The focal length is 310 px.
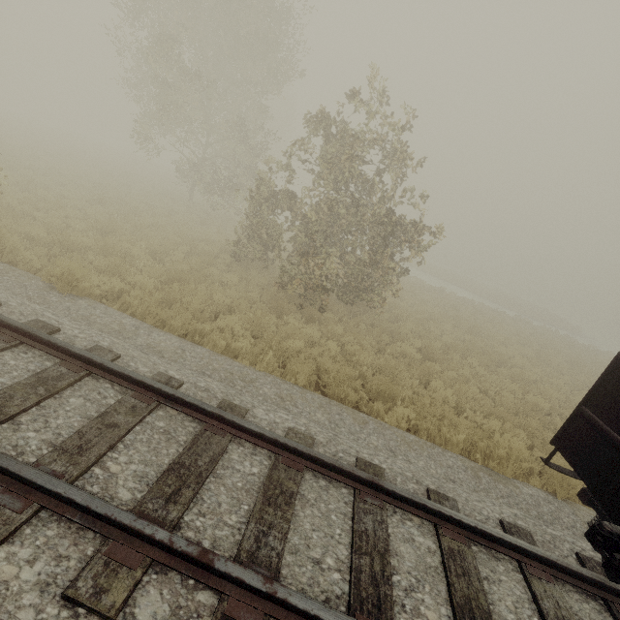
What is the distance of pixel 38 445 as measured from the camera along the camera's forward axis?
3.06 metres

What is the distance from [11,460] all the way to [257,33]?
22.2m

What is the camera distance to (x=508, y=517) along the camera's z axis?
433 centimetres

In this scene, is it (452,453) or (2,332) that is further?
(452,453)

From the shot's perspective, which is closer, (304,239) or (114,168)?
(304,239)

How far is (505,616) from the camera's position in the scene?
3086mm

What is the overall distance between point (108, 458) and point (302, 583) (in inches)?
88.1

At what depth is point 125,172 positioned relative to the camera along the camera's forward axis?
85.9ft

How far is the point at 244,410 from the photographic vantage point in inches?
174

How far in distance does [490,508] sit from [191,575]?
4.07 metres

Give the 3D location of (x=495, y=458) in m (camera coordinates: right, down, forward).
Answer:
(3.40, 2.72, 5.68)

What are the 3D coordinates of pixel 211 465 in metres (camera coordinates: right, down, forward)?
(-1.09, 1.73, 3.44)

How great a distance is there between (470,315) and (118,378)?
68.3ft

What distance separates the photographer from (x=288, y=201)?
11805 mm

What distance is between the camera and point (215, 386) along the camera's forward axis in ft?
15.8

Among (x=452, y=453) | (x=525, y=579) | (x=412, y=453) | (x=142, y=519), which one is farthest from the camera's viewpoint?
(x=452, y=453)

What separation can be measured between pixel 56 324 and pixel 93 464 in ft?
9.43

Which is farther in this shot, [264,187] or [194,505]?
[264,187]

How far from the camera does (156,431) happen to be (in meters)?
3.67

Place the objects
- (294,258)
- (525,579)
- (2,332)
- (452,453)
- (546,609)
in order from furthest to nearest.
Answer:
(294,258)
(452,453)
(2,332)
(525,579)
(546,609)

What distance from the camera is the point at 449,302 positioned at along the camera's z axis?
843 inches
